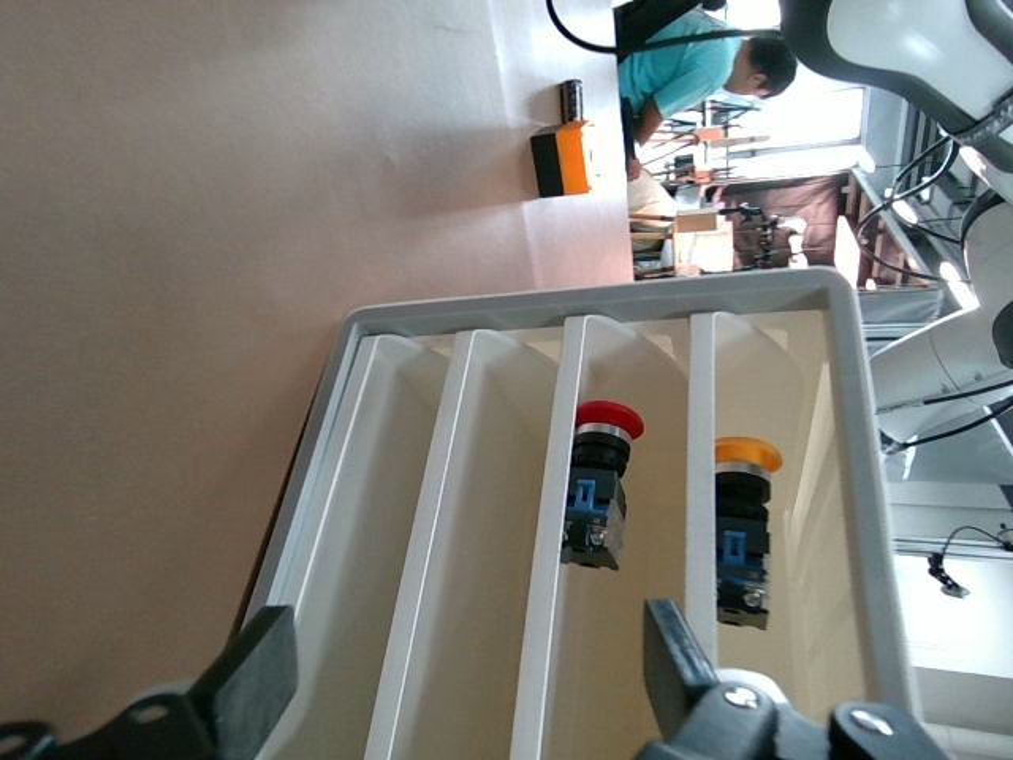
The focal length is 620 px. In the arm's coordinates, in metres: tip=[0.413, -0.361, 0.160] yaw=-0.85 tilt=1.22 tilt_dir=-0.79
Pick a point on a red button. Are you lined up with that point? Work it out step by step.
Red button: at (605, 415)
Spot straight below the gripper: (56, 560)
Error right in the image ≈ 0.156 m
Error up in the image ≈ 0.043 m
Image right, in the arm's axes = (cos(yaw), sin(yaw)) = (cos(-0.85), sin(-0.85)) = (0.660, -0.751)
Image up, in the arm's axes = (-sin(yaw), cos(yaw)) = (0.751, 0.660)
Move = error right × image right + error up × image up = 0.156 × (0.660, -0.751) + 0.043 × (0.751, 0.660) = (0.135, -0.089) m
Goal = tip + move = (0.413, -0.361) + (0.135, -0.089) = (0.548, -0.450) m
Distance to move = √(0.135² + (-0.089)²) = 0.162 m
Lined up (within 0.02 m)? 0.162 ≥ 0.02, so no
